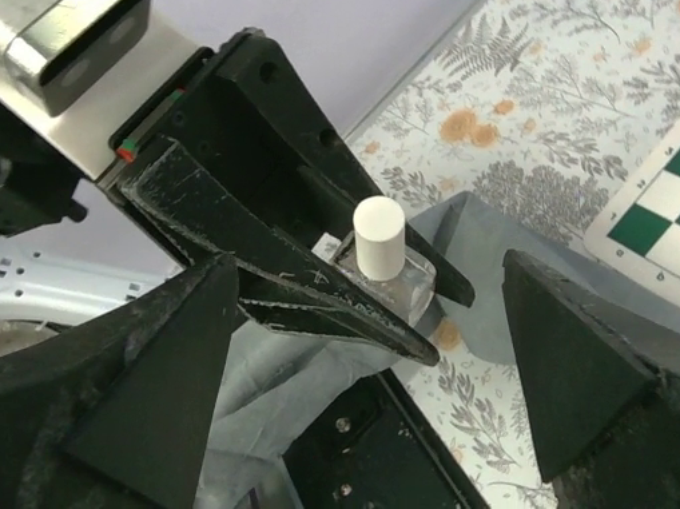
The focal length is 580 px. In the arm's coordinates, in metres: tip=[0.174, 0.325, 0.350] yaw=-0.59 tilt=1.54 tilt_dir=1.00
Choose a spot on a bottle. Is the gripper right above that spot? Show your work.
Bottle: pixel (384, 267)
Spot straight below the gripper: (672, 490)
Error right in the picture ~ -0.016 m
Error up in the picture ~ 0.020 m
Picture right, in the arm's axes = (cos(yaw), sin(yaw)) = (cos(-0.59), sin(-0.59)) = (0.831, -0.556)
Picture up, in the arm's axes = (-sin(yaw), cos(yaw)) = (0.556, 0.831)
Move = error right * picture right + error up * picture up = -0.016 * (0.831, -0.556) + 0.020 * (0.556, 0.831) = (-0.002, 0.026) m
New position = tip + move = (0.174, 0.325) + (-0.002, 0.026) = (0.172, 0.351) m
Distance to move = sqrt((-0.002)**2 + 0.026**2) = 0.026 m
Lined up (within 0.02 m)? 0.026 >= 0.02, so no
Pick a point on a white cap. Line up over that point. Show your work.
White cap: pixel (380, 215)
Spot straight below the gripper: (672, 490)
Error right in the picture ~ -0.005 m
Error up in the picture ~ 0.026 m
Picture right, in the arm's axes = (cos(yaw), sin(yaw)) = (cos(-0.59), sin(-0.59)) = (0.831, -0.556)
Picture up, in the arm's axes = (-sin(yaw), cos(yaw)) = (0.556, 0.831)
Move = error right * picture right + error up * picture up = -0.005 * (0.831, -0.556) + 0.026 * (0.556, 0.831) = (0.010, 0.024) m
New position = tip + move = (0.174, 0.325) + (0.010, 0.024) = (0.184, 0.349) m
Distance to move = sqrt(0.010**2 + 0.024**2) = 0.026 m
Already lined up (within 0.02 m)? 0.026 >= 0.02, so no
